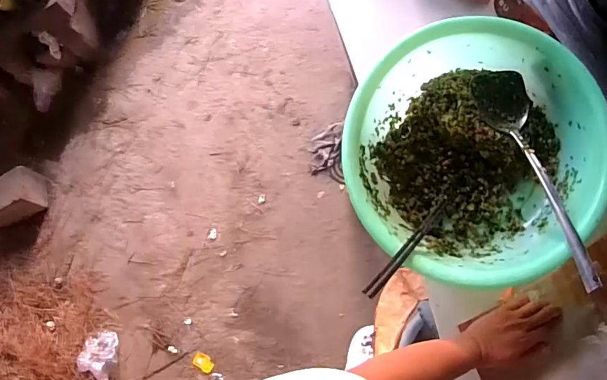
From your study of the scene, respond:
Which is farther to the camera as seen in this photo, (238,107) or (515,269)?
(238,107)

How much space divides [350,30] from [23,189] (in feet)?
5.528

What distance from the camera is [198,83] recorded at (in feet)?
5.519

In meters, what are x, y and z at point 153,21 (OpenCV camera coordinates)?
(-0.717, -0.769, 1.827)

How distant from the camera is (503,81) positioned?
23.15 inches

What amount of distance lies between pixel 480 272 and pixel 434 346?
0.105 m

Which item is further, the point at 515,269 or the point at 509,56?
the point at 509,56

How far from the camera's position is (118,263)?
160.9 cm

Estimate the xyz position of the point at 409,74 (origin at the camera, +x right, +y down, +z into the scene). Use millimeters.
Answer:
(160, -169, 615)

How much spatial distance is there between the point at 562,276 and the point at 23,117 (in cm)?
225.4

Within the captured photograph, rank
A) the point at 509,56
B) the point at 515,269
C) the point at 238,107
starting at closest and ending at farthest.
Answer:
the point at 515,269 < the point at 509,56 < the point at 238,107

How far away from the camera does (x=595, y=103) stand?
19.06 inches

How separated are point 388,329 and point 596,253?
1.387 feet

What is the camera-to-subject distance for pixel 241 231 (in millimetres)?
1495

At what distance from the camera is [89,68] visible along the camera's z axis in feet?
5.912

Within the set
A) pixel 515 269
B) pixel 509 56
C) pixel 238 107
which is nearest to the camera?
pixel 515 269

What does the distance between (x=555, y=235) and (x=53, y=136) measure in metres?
2.084

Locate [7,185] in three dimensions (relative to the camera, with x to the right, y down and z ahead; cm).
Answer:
(-139.8, 6.3, 169.8)

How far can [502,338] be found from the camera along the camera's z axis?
501mm

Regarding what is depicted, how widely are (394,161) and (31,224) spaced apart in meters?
1.869

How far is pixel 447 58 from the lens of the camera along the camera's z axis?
60.6cm

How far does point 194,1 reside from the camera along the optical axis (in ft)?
5.867
